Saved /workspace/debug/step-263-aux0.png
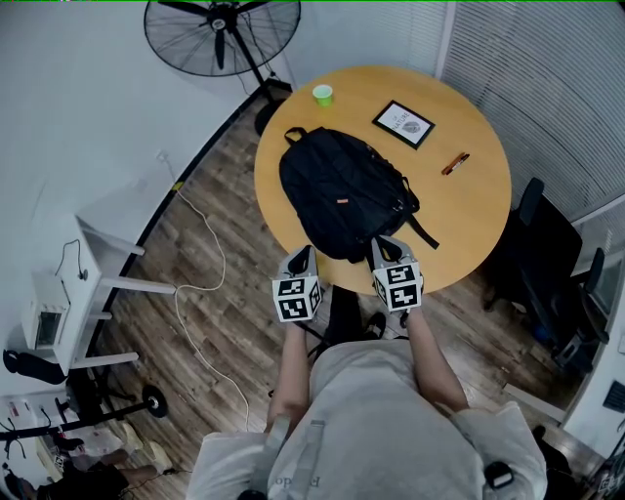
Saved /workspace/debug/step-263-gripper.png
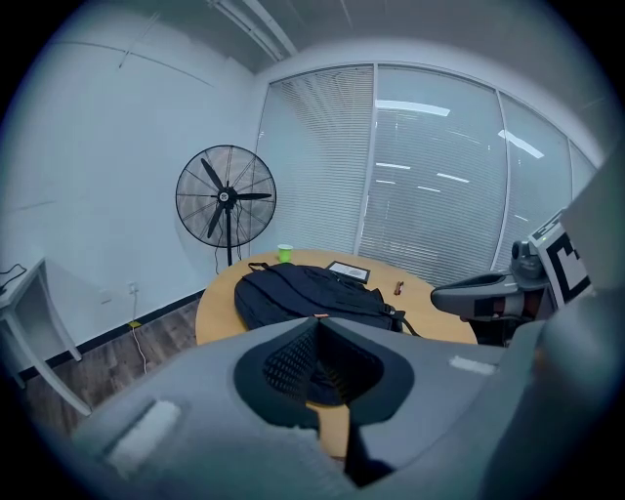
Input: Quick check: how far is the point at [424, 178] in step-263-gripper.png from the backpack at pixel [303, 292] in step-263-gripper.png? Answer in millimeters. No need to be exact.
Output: Approximately 1036 mm.
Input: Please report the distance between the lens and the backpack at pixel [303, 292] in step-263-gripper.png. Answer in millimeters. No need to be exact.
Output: The depth is 430 mm.
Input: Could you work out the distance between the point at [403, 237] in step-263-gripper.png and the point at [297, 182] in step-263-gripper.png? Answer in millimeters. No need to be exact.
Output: Best guess: 917 mm.
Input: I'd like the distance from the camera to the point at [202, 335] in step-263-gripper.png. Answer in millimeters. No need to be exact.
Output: It's roughly 248 mm from the lens.
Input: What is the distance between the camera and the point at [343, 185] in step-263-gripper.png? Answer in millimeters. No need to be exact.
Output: Roughly 1025 mm.
